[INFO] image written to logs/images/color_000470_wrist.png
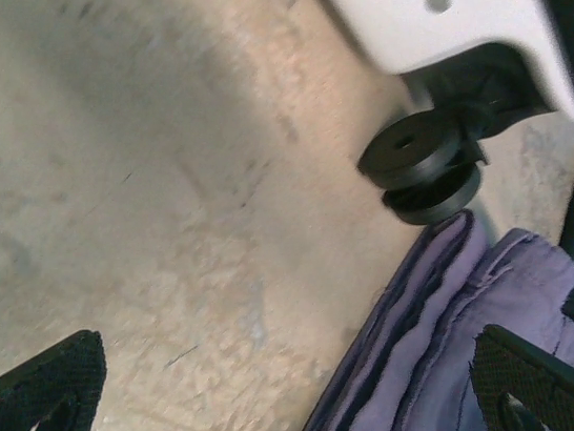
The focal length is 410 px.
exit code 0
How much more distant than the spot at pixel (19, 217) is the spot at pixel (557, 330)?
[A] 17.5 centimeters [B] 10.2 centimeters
A

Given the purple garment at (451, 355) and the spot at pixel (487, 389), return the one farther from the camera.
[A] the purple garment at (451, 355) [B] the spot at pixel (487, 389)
A

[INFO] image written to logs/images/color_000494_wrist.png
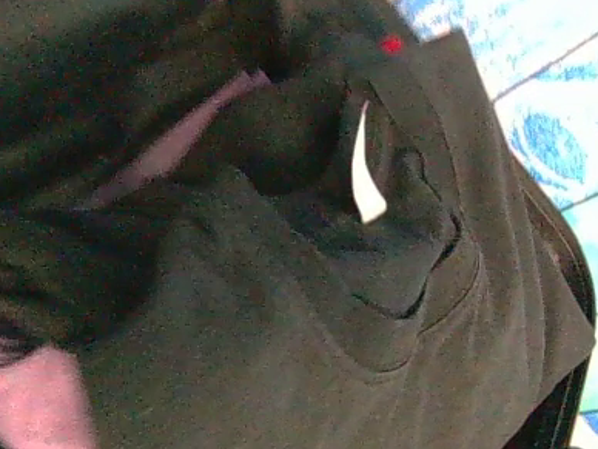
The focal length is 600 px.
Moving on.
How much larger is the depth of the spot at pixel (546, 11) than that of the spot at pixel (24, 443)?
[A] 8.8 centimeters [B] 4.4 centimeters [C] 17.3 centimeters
C

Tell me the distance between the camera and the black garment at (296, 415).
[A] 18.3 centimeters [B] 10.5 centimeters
A

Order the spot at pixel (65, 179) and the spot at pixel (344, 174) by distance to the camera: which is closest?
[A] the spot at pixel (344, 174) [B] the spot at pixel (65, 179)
A

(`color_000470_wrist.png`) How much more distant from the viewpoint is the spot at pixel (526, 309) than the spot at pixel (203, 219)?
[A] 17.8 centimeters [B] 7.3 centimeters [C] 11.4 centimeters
B

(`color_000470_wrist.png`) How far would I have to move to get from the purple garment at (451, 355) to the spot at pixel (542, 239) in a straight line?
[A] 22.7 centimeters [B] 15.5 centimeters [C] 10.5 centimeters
C

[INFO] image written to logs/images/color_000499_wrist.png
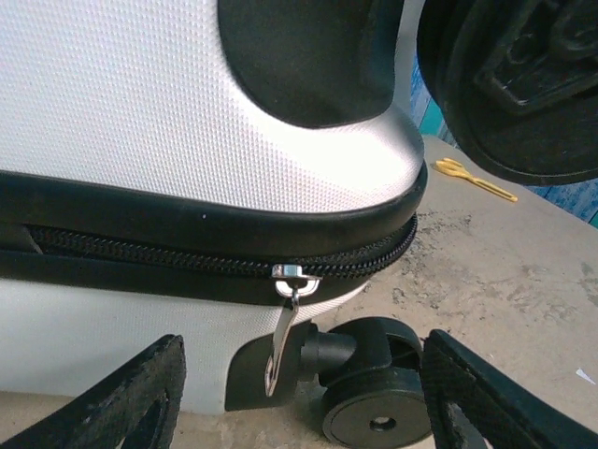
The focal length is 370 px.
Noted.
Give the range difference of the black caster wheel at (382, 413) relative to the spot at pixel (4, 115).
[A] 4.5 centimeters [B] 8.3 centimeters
B

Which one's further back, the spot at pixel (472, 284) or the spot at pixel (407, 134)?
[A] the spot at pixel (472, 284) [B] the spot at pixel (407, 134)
A

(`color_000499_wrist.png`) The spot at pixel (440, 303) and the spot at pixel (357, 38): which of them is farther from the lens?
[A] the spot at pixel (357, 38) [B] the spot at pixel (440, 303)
B

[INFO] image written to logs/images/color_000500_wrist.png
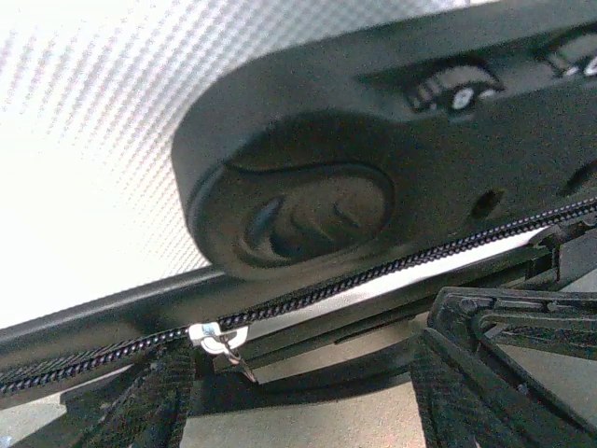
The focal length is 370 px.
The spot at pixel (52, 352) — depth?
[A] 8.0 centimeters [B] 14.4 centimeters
A

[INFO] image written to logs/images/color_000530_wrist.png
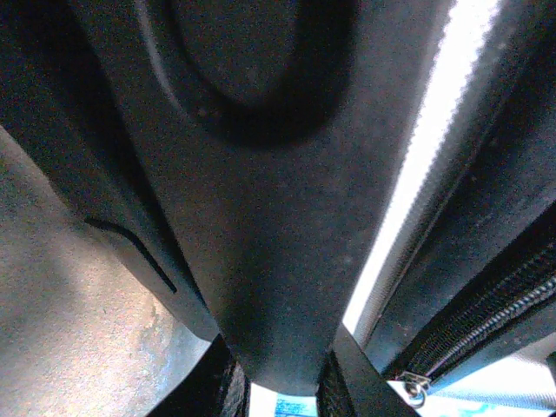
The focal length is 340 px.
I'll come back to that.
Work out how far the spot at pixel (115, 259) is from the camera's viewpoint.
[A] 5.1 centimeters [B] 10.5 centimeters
B

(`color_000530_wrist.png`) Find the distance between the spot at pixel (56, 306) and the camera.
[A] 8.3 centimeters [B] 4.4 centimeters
A

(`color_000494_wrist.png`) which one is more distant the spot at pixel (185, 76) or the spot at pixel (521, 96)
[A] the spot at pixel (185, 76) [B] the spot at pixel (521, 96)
B

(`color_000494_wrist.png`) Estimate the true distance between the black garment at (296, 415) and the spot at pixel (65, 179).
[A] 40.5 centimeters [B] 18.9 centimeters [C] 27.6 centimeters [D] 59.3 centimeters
B

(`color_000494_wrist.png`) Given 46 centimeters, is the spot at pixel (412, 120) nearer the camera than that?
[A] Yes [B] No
A

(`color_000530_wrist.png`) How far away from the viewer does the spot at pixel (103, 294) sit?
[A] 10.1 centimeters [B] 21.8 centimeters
A

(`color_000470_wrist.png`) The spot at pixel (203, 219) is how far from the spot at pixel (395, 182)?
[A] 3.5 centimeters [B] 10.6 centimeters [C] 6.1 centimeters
B

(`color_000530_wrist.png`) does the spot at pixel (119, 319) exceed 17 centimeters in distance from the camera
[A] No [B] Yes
A

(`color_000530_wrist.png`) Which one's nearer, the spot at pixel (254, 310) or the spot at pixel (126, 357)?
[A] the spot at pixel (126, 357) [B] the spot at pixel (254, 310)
B

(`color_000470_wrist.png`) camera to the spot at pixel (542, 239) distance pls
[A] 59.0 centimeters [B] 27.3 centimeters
B

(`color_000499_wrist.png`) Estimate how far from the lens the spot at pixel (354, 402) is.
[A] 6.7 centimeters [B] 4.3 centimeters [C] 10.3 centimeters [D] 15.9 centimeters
D

